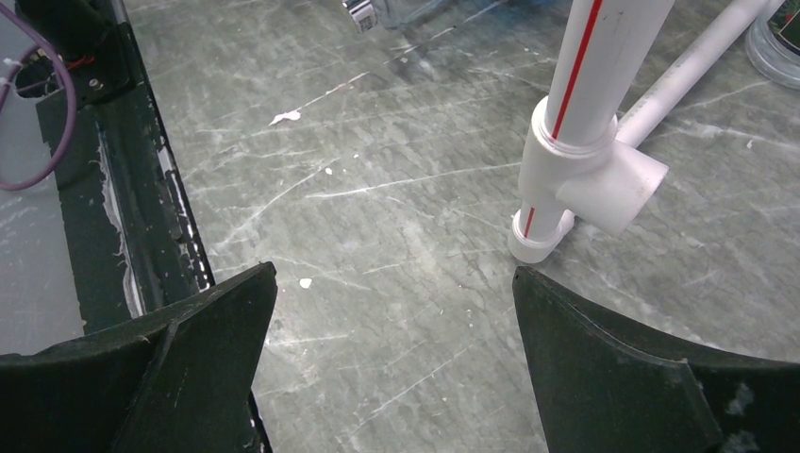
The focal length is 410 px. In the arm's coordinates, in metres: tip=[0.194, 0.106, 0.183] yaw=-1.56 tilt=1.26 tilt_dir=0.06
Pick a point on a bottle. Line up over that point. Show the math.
Bottle: at (774, 35)
Where the gripper would land: (434, 337)
Gap right in the image ≈ 0.286 m
Gap up in the image ≈ 0.231 m
Image right, in the arm's axes = (cos(yaw), sin(yaw)) = (cos(-1.56), sin(-1.56)) = (0.011, -1.000)
Image up, in the arm's axes = (-sin(yaw), cos(yaw)) = (1.000, 0.011)
Move = gap right × image right + gap up × image up = 0.286 × (0.011, -1.000) + 0.231 × (1.000, 0.011) = (0.234, -0.283) m
New position = tip + move = (0.194, 0.106) + (0.234, -0.283) = (0.428, -0.177) m
Distance to move = √(0.234² + (-0.283)²) = 0.367 m
Lined up already (within 0.02 m)? 0.367 ≥ 0.02, so no
